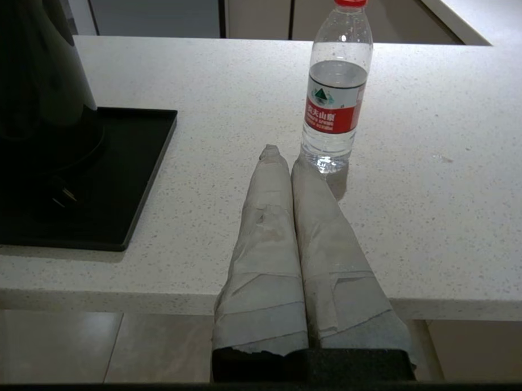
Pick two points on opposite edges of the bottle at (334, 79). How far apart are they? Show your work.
Real span ≈ 5.8 cm
Edges: (309, 76), (364, 84)
Span in the image = √((364 − 309)² + (84 − 76)²) = 56 px
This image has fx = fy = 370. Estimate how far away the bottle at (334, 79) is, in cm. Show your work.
Distance from the camera = focal length × real span ÷ span in the image = 370 × 5.8 ÷ 56 = 38.3 cm
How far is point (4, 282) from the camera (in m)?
0.338
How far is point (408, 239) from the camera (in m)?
0.383
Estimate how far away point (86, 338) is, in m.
1.113
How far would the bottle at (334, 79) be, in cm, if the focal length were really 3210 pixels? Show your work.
Distance from the camera = focal length × real span ÷ span in the image = 3210 × 5.8 ÷ 56 = 332.5 cm
